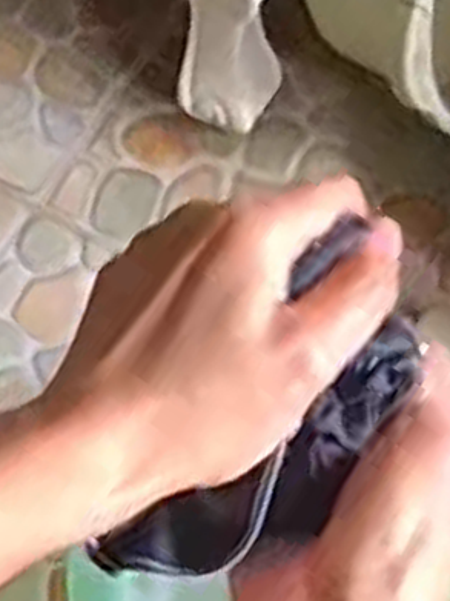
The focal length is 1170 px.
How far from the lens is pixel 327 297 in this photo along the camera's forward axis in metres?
0.340

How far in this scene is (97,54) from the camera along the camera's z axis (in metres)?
0.965

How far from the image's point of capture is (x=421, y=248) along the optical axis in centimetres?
89.1

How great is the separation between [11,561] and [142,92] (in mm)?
670

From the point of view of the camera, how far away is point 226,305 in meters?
0.330

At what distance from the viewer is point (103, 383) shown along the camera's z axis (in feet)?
1.086

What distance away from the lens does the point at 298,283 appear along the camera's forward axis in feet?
1.129

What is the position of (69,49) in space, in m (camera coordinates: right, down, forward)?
(-0.130, -0.211, 0.969)

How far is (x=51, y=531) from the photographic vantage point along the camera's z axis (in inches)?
12.56

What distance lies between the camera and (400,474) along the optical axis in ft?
1.111

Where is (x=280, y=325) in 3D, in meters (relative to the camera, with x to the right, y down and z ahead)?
(0.015, 0.007, 0.331)

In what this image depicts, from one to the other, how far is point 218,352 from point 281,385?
0.020 metres

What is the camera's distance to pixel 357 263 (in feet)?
1.141

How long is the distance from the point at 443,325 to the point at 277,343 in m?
0.553

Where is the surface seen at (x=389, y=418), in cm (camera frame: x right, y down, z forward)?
(4.9, 3.5, 35.5)

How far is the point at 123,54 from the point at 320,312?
667 millimetres
